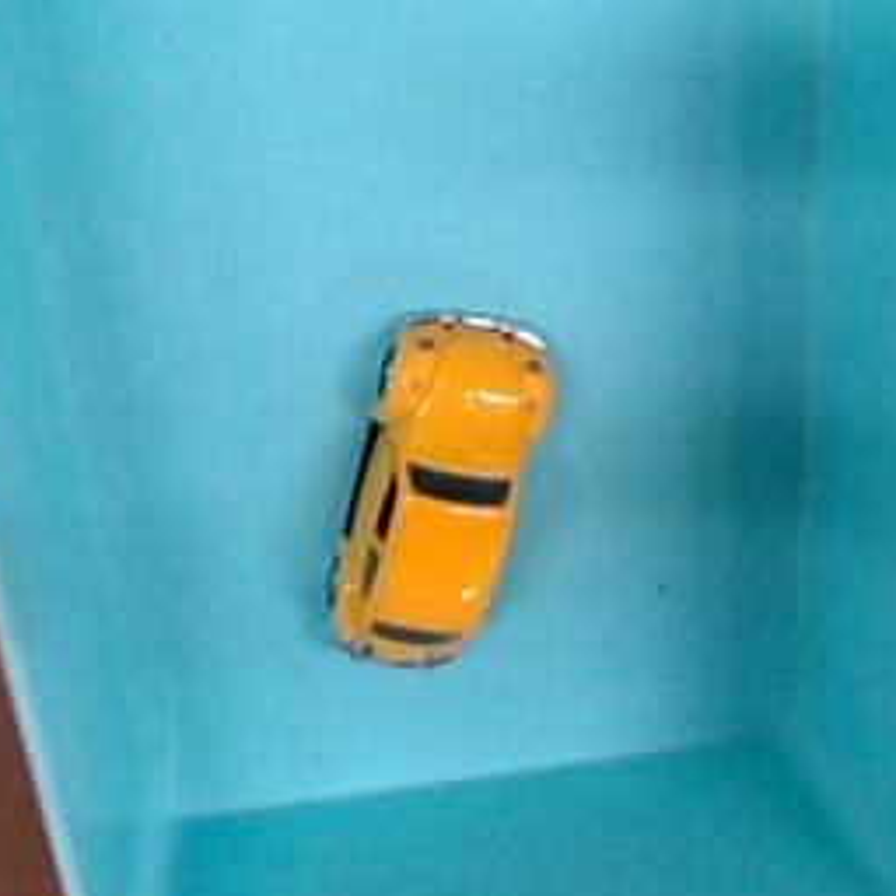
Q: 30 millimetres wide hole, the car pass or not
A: nope
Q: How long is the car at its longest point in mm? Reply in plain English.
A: About 105 millimetres, I think.
